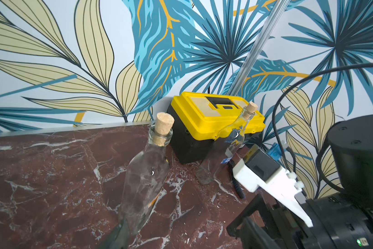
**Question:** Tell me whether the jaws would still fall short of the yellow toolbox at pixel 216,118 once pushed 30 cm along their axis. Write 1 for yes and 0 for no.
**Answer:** 1

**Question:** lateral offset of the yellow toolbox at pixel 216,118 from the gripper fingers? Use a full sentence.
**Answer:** The lateral offset of the yellow toolbox at pixel 216,118 from the gripper fingertips is 9.1 cm right.

